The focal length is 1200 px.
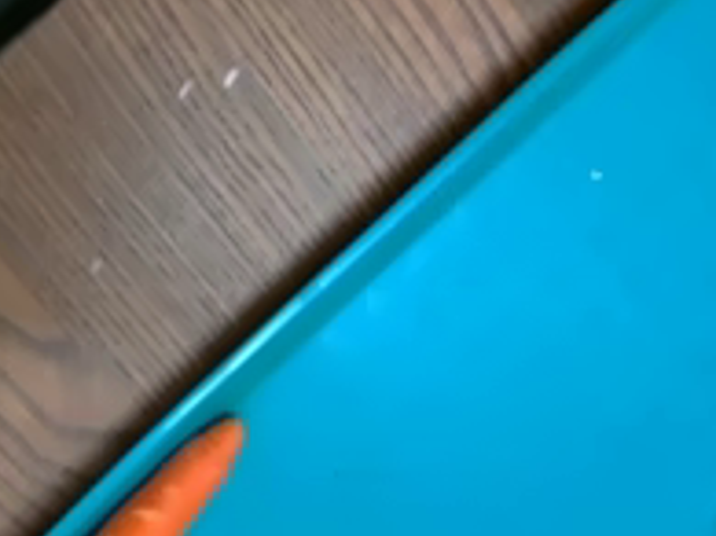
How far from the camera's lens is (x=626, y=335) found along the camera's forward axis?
394mm

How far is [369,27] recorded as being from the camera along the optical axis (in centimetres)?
36.1

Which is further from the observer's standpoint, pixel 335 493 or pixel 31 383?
pixel 335 493

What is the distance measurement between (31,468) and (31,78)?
4.54 inches

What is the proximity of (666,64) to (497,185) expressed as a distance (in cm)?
6.0

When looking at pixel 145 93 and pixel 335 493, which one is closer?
pixel 145 93

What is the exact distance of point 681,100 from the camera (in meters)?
0.388

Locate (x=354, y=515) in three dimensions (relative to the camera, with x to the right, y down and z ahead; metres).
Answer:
(-0.001, 0.078, 0.379)

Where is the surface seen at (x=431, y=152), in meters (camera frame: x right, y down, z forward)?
(0.020, -0.033, 0.371)

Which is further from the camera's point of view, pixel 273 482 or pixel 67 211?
pixel 273 482

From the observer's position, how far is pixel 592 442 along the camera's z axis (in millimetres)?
396

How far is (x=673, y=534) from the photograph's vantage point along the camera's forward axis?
0.409m

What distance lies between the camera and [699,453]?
0.407 m

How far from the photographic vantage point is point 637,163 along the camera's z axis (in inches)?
15.22

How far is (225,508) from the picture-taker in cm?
36.7

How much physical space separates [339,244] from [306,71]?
51mm

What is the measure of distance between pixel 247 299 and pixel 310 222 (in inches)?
1.15

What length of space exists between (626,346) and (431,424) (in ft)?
0.213

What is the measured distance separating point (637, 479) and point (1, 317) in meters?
0.209

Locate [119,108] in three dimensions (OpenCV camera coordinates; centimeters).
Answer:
(-6.9, -4.6, 34.4)

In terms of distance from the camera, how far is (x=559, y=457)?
1.294 ft
